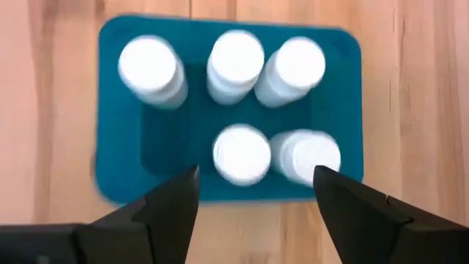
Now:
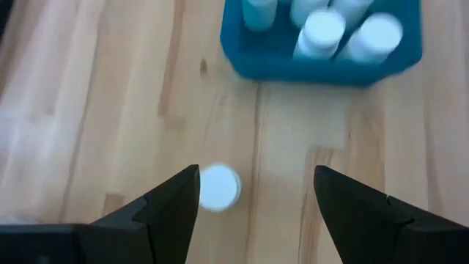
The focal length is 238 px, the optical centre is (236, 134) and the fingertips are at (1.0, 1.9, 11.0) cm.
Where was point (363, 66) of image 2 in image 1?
[298, 183]
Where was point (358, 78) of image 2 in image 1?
[296, 193]
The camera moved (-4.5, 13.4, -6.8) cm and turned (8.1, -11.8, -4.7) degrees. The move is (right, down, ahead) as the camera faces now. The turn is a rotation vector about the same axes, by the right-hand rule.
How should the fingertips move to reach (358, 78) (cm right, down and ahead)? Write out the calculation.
Same point in image 1: (296, 193)
Lens distortion: small
Without the rotation = (296, 193) rotated by (-8.1, 11.8, 4.7) degrees = (349, 244)
Disparity in y = 244 - 78 = 166 px
Pixels from centre = 244 - 134 = 110 px
Depth = (focal length × move down - pixels from centre × move ahead) / disparity = (238 × 13.4 - 110 × (-6.8)) / 166 = (3189.2 - (-748)) / 166 = 3937.2 / 166 = 23.7 cm
Right of the camera ≈ 12.3 cm
Down from the camera ≈ -5.6 cm
Offset = (right, down, depth) - fingertips = (12.3, -5.6, 23.7) - (1.0, 1.9, 11.0) = (11.3, -7.5, 12.7) cm
Between the fingers? no
